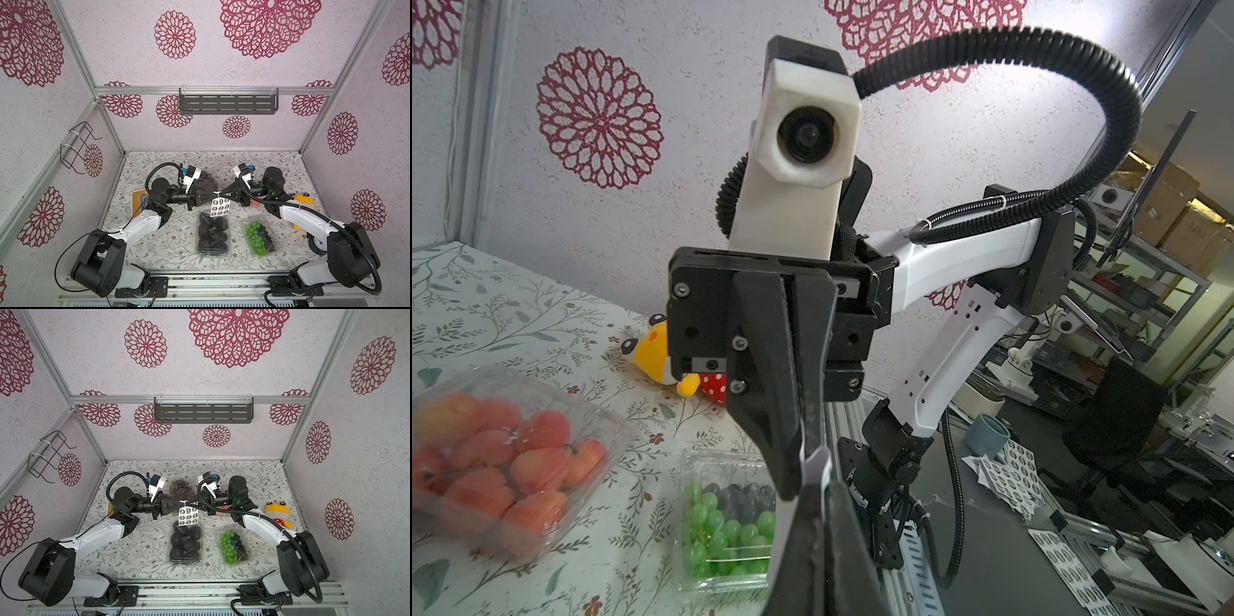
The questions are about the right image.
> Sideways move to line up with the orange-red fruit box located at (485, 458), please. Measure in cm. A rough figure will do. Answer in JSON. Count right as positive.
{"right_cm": -29}
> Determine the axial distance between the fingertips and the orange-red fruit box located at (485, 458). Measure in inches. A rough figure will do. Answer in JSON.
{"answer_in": 5}
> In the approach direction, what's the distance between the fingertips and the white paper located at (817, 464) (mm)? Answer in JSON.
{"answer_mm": 8}
